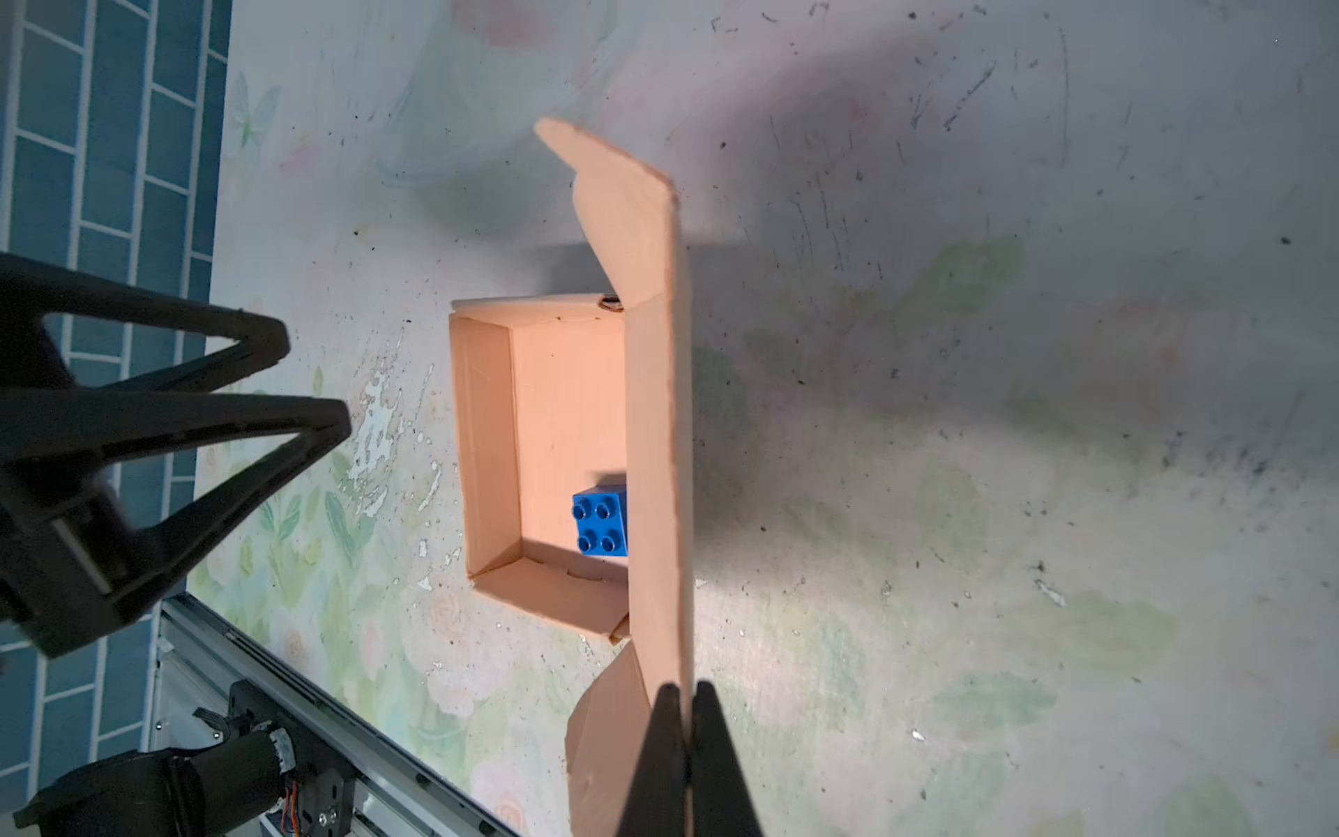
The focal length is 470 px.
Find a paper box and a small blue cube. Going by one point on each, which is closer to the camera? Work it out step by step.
Paper box: at (569, 370), depth ≈ 27.9 cm
Small blue cube: at (602, 503), depth ≈ 24.2 cm
Depths: 24.2 < 27.9
Closer to the camera: small blue cube
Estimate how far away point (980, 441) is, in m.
0.196
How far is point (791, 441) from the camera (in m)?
0.231
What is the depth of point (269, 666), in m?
0.456
